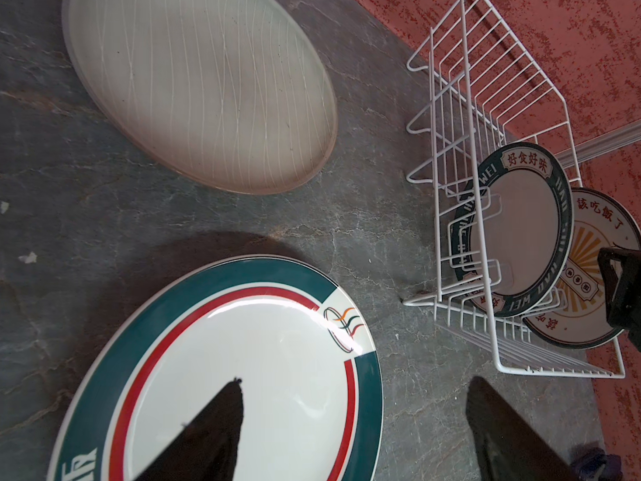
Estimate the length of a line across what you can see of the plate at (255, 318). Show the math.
True span ≈ 19.2 cm
Edge pixels: (88, 373), (379, 373)
Span in pixels = 379 - 88 = 291 px
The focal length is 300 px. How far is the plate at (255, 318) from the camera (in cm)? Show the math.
Depth = focal length × true span / span in pixels = 300 × 19.2 / 291 = 19.8 cm
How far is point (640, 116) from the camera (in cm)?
66.7
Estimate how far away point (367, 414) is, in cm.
24.5
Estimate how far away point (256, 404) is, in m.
0.209
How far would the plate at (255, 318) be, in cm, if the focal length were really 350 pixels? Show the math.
Depth = focal length × true span / span in pixels = 350 × 19.2 / 291 = 23.1 cm
